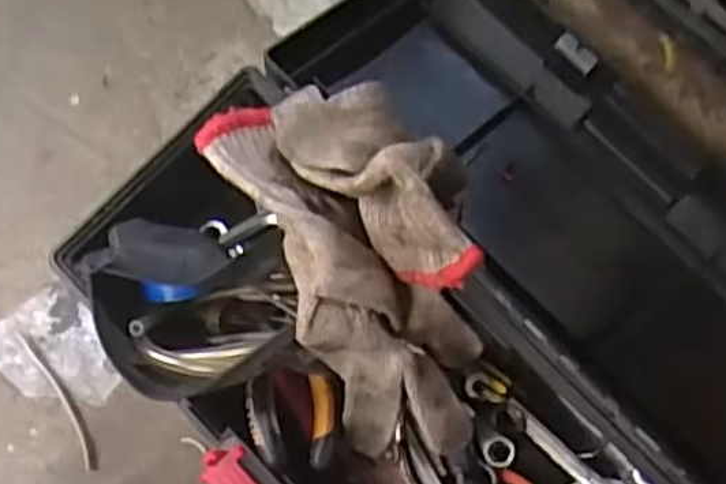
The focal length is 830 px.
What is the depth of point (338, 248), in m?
0.378
